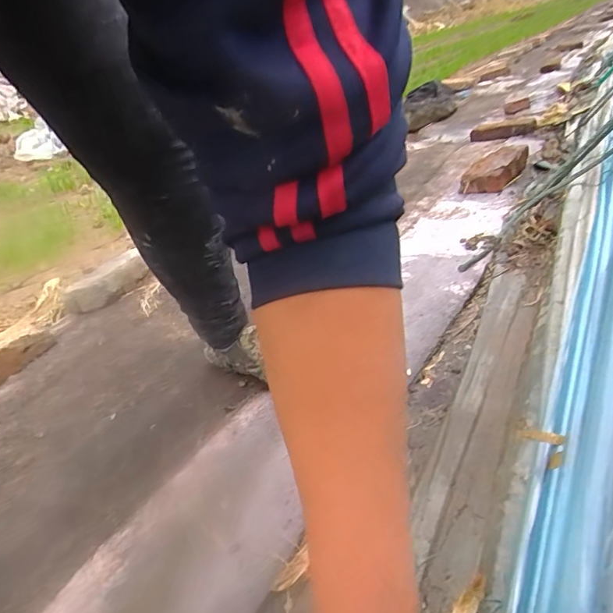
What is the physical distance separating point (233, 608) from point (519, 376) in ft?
1.363

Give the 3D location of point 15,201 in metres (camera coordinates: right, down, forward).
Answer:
(-1.329, -0.482, 2.077)

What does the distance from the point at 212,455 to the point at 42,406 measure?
0.338m

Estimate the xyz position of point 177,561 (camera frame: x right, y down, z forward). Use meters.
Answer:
(-0.128, 0.253, 0.469)

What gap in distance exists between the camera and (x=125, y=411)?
69.4 centimetres

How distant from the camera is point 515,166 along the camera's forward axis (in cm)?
107.0

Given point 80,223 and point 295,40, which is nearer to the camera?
point 295,40

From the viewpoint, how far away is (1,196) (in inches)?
83.31

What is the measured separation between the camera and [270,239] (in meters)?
0.224

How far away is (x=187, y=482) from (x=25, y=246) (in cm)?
145.6

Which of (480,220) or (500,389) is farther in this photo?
(480,220)

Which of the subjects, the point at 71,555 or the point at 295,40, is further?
the point at 71,555

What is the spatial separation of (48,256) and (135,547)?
1.383m

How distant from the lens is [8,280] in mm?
1460

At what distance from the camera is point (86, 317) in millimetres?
952

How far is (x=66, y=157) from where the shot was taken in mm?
2458

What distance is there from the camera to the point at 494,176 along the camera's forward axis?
1056 millimetres

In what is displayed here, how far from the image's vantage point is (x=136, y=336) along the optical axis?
33.86 inches

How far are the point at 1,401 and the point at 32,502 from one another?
254 mm

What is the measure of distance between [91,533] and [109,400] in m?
0.231

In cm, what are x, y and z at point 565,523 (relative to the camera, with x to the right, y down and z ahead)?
(14.2, 11.9, 25.2)

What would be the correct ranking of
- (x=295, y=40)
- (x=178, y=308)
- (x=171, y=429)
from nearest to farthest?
(x=295, y=40)
(x=171, y=429)
(x=178, y=308)

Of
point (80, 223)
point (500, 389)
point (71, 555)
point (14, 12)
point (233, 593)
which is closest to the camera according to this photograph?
point (14, 12)
